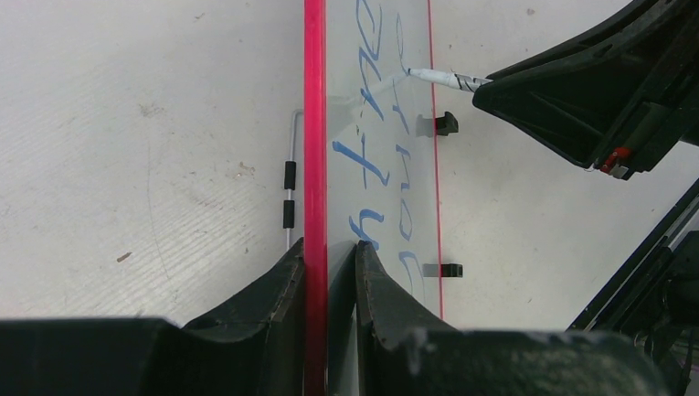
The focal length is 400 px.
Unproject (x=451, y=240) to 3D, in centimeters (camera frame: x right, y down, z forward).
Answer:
(10.9, 4.5, 41.9)

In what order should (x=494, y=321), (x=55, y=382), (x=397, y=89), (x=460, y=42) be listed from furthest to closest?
(x=460, y=42) > (x=494, y=321) > (x=397, y=89) > (x=55, y=382)

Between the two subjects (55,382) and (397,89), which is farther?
(397,89)

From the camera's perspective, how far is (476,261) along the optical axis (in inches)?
16.70

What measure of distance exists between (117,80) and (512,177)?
413mm

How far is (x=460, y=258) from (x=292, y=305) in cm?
35.9

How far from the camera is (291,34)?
1.307 ft

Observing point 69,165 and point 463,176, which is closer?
point 69,165

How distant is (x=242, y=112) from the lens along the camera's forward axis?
374 millimetres

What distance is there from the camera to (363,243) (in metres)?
0.134

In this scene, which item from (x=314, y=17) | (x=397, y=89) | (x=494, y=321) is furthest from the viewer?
(x=494, y=321)

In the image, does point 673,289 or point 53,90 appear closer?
point 53,90

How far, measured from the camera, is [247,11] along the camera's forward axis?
0.388 m

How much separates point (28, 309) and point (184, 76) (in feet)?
0.757

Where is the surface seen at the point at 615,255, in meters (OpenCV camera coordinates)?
(0.327, 0.071, 0.481)

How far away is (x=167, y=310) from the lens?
1.095 ft

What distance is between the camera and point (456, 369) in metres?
0.032

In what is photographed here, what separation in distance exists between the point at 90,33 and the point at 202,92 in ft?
0.344

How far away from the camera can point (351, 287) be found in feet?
0.454

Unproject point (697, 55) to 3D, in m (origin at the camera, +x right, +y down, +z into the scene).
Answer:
(0.150, -0.061, 0.170)

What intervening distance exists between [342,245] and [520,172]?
1.248ft

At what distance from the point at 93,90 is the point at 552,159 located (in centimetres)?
48.5

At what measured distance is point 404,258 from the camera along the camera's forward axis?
24.0cm
